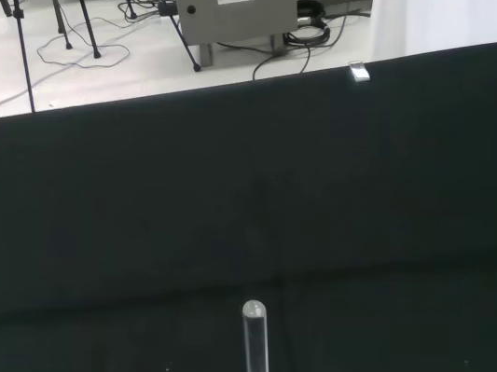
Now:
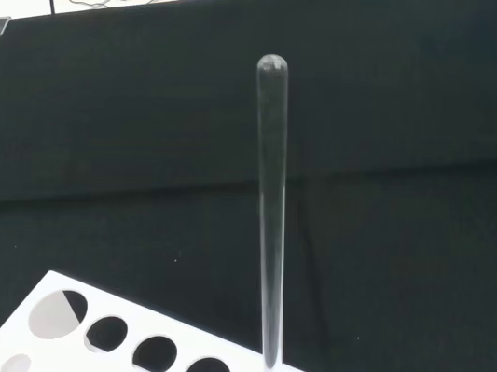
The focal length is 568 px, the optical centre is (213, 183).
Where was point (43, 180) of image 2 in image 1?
[38, 290]
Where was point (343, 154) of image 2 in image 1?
[316, 252]
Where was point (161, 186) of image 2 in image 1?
[150, 292]
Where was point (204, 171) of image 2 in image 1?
[190, 274]
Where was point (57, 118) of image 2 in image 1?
[47, 224]
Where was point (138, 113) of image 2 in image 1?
[124, 215]
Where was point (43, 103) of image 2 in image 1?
[33, 208]
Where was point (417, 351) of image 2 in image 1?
out of view
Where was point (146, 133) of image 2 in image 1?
[133, 236]
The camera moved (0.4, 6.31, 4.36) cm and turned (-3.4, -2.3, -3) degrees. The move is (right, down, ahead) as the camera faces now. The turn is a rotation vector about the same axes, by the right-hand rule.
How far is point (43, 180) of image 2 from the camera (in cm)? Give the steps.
Same point in image 1: (38, 290)
Lens distortion: small
Corrected for the turn = (38, 290) rotated by (3.4, 2.3, 3) degrees = (60, 246)
Shift in y = 246 - 180 = 66 px
Pixels from centre = 246 - 183 = 63 px
Depth = (focal length · move down - pixels from centre · move ahead) / shift = (568 · 6.31 - 63 · 4.36) / 66 = (3584.08 - 274.68) / 66 = 3309.4 / 66 = 50.1 cm
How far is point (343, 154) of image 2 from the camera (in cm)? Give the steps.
Same point in image 1: (316, 252)
Lens distortion: small
Corrected for the turn = (316, 252) rotated by (3.4, 2.3, 3) degrees = (336, 224)
Shift in y = 224 - 154 = 70 px
Pixels from centre = 224 - 183 = 41 px
Depth = (focal length · move down - pixels from centre · move ahead) / shift = (568 · 6.31 - 41 · 4.36) / 70 = (3584.08 - 178.76) / 70 = 3405.32 / 70 = 48.6 cm
